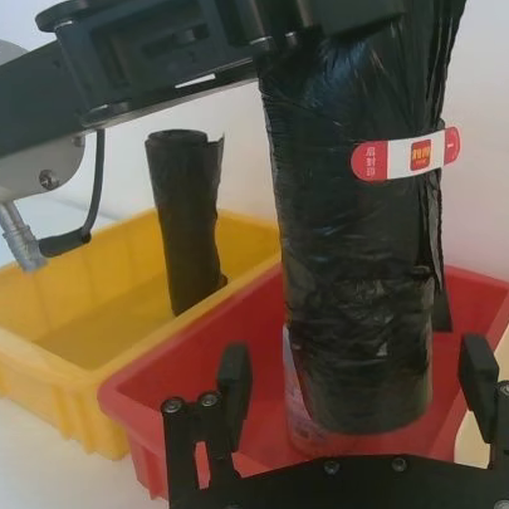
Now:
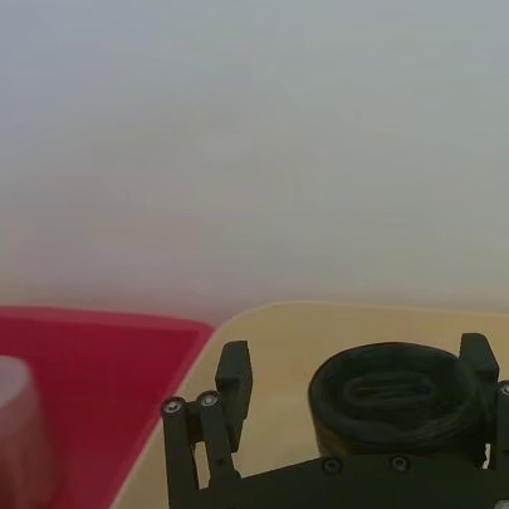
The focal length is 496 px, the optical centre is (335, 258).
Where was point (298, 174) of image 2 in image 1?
out of view
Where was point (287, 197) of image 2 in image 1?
out of view
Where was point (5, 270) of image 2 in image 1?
hidden
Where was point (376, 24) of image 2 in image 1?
out of view
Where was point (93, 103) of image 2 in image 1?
[460, 94]
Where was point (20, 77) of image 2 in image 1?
hidden
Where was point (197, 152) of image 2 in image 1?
out of view
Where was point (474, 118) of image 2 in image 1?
out of view
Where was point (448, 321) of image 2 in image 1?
out of view
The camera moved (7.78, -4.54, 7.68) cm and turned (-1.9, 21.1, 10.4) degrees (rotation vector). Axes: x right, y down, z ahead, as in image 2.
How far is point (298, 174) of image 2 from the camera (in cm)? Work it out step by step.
Same point in image 1: out of view, so can't triangulate
Estimated depth ≈ 30.5 cm
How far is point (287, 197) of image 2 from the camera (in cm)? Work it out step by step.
Same point in image 1: out of view, so can't triangulate
Estimated depth ≈ 31.2 cm
